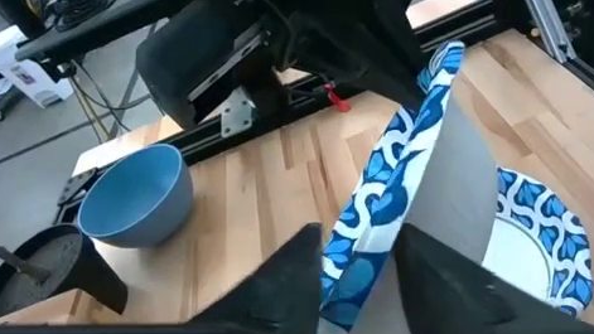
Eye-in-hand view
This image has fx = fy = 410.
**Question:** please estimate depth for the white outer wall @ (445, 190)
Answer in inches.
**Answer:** 4.6 inches.

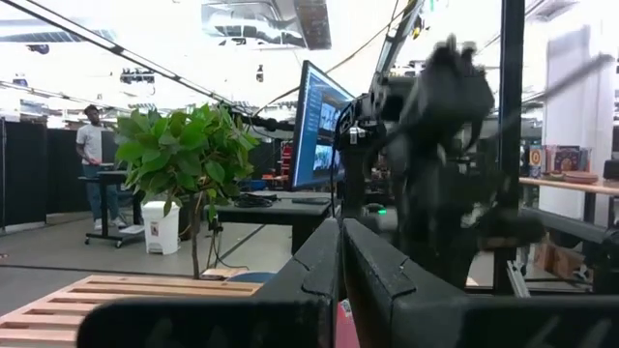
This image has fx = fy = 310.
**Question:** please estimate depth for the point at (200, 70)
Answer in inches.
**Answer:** 192.1 inches.

